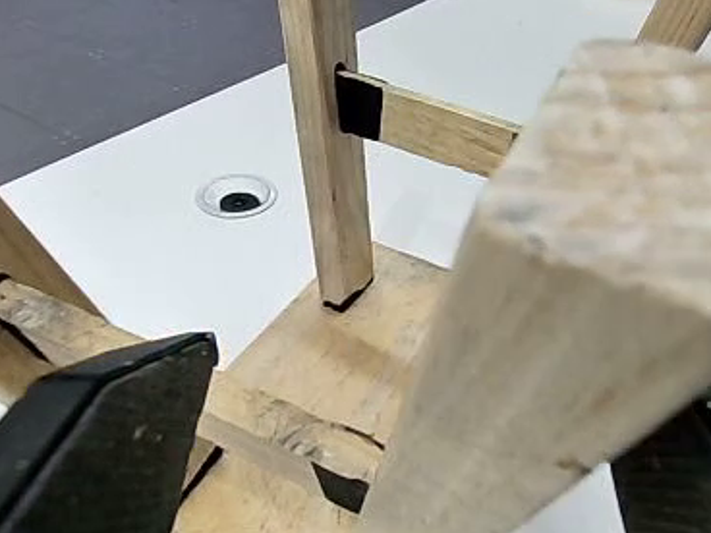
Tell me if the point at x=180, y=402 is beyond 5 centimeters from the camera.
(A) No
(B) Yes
B
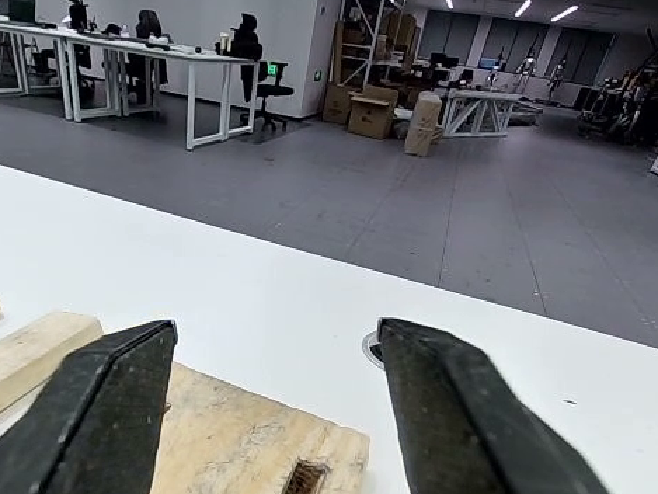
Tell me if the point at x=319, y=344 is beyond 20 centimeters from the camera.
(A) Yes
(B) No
A
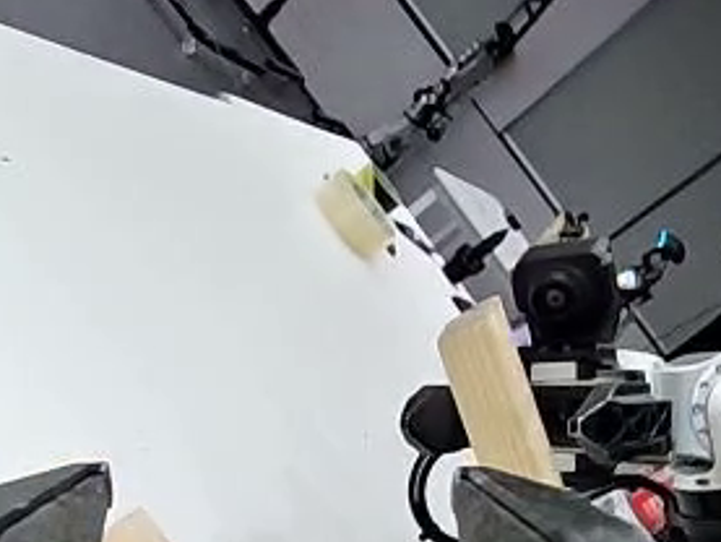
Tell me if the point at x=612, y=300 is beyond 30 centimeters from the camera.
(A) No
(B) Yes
B
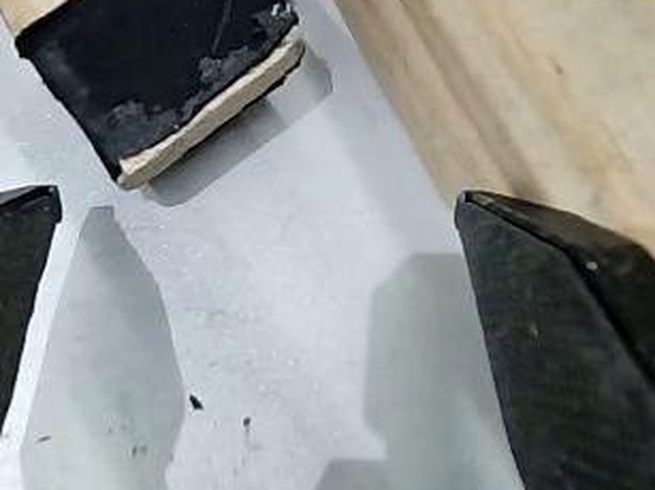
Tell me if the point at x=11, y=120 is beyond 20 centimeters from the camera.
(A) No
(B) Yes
A
